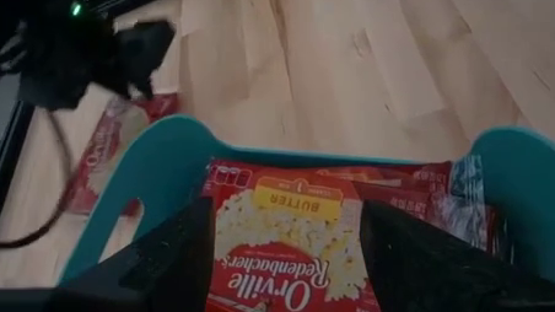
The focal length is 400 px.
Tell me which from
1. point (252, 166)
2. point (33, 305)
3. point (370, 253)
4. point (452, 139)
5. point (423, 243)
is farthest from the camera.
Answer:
point (452, 139)

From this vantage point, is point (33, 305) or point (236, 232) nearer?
point (33, 305)

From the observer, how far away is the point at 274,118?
412 mm

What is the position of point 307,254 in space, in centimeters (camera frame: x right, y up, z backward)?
(1.7, -5.5, -22.6)

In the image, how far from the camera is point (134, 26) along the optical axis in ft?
1.19

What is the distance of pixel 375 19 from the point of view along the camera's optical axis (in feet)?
1.44

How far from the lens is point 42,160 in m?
0.50

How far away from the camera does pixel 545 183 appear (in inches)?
7.90

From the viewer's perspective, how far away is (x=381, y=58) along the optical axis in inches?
16.04

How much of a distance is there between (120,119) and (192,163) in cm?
22.2

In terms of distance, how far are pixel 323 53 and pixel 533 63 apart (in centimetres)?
19.4

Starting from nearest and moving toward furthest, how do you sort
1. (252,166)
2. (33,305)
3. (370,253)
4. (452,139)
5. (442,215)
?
1. (33,305)
2. (370,253)
3. (442,215)
4. (252,166)
5. (452,139)

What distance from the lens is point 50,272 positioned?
401 mm

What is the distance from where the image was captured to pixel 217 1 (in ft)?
1.83

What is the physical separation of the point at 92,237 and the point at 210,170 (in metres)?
0.10

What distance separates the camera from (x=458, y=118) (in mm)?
345

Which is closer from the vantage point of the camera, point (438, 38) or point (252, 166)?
point (252, 166)

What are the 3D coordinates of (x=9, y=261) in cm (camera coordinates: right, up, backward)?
(-30.0, -11.7, -42.8)

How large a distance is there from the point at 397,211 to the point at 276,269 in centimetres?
14.2

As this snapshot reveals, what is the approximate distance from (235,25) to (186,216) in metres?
0.47

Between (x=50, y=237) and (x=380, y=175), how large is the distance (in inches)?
14.44

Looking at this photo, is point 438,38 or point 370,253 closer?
point 370,253

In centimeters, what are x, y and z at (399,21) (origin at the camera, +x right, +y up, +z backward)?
(13.0, 14.3, -42.6)
